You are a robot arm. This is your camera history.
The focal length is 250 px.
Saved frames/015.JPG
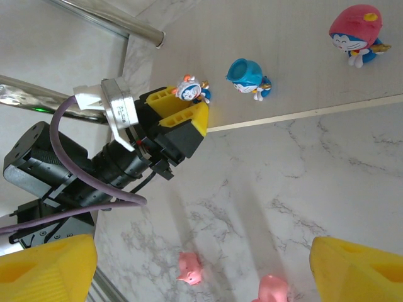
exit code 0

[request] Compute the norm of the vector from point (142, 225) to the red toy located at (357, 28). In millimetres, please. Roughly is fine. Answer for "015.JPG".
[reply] Roughly 478 mm
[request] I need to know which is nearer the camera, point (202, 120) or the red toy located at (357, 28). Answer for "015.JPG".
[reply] The red toy located at (357, 28)
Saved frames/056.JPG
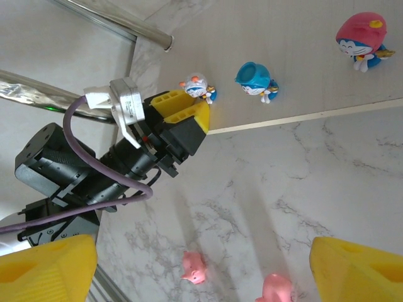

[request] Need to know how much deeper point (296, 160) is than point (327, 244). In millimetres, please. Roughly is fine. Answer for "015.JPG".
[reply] Roughly 202 mm
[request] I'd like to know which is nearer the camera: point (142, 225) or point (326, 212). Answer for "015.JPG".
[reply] Point (326, 212)
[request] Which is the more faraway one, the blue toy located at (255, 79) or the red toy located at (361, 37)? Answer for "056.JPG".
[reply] The blue toy
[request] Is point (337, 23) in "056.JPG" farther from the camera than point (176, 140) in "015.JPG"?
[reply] No
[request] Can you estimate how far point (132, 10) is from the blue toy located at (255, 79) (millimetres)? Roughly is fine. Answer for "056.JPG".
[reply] Roughly 631 mm
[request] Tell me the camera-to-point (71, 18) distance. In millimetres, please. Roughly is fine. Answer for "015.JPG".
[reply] Roughly 703 mm
